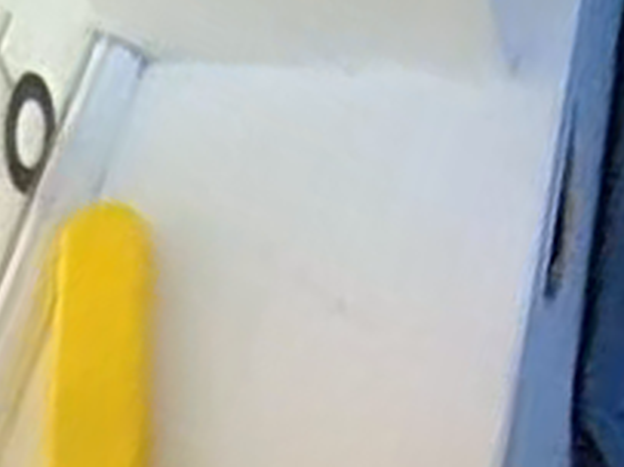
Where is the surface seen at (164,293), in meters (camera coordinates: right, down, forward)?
(-0.063, 0.026, 0.760)

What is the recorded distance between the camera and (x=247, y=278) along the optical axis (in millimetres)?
791

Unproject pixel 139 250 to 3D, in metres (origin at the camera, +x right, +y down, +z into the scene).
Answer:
(-0.073, 0.007, 0.759)

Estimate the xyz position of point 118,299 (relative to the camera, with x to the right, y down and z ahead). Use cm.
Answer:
(-8.0, 2.7, 73.8)

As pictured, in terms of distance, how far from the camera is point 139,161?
78.6 cm

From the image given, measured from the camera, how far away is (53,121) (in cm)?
77.4

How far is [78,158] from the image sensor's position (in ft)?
2.576

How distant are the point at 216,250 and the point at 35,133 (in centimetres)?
9.4

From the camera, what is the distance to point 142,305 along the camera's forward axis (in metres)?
0.745

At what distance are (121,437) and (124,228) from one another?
106mm

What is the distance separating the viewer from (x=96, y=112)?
79.5 centimetres

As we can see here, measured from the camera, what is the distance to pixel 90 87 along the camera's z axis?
79.6 centimetres

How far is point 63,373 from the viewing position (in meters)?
0.696

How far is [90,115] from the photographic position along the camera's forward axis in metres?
0.795
